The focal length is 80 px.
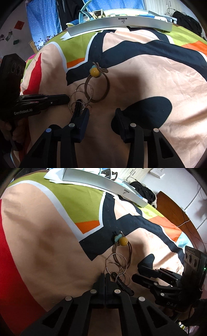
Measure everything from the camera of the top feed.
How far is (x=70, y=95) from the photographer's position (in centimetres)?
15.5

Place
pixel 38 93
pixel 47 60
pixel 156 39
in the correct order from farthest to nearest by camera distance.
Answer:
pixel 47 60, pixel 38 93, pixel 156 39

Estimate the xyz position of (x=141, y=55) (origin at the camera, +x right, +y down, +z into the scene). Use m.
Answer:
(0.077, -0.067, 0.129)

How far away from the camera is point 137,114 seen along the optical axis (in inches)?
4.25

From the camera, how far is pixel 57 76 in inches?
7.18

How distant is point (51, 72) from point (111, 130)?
215mm

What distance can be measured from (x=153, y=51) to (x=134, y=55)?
50 mm

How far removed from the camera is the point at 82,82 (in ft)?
0.530

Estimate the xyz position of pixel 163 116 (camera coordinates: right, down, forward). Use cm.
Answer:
(9.3, 4.0, 9.1)

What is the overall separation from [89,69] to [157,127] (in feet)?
0.510

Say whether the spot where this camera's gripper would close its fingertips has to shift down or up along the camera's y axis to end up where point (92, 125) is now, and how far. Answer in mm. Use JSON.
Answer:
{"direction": "down", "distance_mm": 19}

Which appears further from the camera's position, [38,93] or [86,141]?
[38,93]

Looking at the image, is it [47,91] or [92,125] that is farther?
[47,91]

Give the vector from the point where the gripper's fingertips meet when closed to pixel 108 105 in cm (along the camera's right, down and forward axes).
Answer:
(0.9, -1.0, 0.2)

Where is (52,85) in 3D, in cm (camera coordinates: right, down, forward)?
(-12.6, -1.0, 17.5)

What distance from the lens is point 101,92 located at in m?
0.143

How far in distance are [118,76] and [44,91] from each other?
0.185 m

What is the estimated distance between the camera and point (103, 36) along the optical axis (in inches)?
6.54

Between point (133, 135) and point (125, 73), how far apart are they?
103mm

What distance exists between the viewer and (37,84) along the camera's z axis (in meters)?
0.185

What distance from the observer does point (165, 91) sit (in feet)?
0.317

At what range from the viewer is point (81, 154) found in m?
0.084

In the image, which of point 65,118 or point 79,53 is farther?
point 79,53

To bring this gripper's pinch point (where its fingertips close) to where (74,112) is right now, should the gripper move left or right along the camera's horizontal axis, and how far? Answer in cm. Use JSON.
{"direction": "left", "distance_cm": 5.0}

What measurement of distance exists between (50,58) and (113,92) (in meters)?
0.231

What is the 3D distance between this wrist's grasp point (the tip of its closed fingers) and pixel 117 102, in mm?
29

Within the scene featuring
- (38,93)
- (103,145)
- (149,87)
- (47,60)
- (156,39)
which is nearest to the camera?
(103,145)
